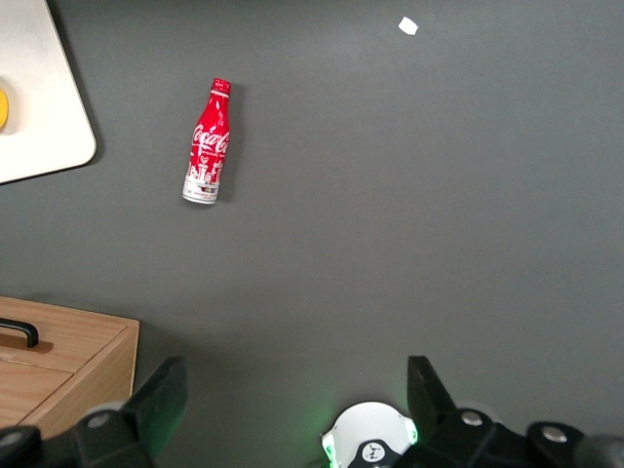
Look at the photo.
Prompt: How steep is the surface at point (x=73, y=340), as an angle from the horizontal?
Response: Roughly 85°

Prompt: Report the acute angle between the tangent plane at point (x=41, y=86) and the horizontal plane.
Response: Roughly 2°

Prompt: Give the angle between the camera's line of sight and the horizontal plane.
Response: Roughly 78°

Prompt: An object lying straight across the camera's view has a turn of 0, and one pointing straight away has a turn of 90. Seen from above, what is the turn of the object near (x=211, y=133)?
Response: Roughly 75°

